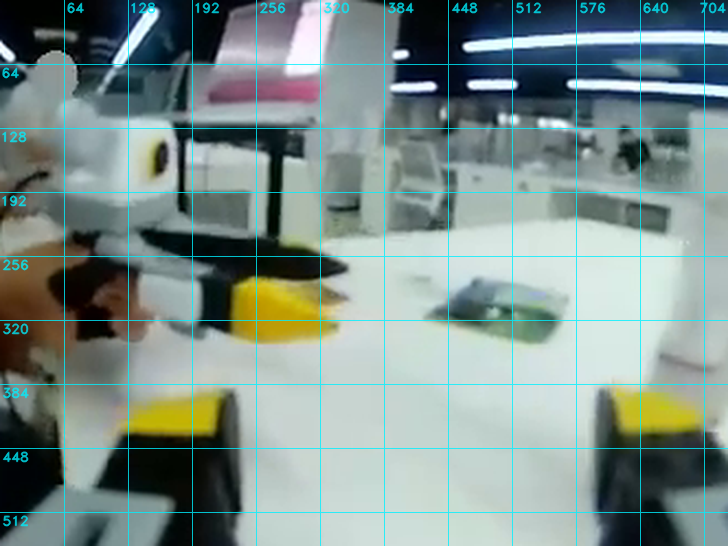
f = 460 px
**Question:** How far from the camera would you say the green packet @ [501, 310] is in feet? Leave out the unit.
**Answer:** 1.4

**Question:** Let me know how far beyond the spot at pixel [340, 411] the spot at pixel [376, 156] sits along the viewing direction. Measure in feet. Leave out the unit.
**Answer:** 11.8

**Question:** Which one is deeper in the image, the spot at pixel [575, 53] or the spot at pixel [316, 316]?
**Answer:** spot at pixel [575, 53]

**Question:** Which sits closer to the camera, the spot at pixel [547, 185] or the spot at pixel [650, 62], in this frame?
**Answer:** spot at pixel [547, 185]

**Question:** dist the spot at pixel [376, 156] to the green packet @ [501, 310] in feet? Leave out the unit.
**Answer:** 11.7

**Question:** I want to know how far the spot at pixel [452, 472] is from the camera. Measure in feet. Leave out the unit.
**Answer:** 0.7

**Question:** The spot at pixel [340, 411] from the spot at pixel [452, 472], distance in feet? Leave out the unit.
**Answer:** 0.3

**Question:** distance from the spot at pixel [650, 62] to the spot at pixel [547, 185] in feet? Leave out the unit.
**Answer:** 10.6

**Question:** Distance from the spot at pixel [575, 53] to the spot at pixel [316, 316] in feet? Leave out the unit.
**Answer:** 17.9

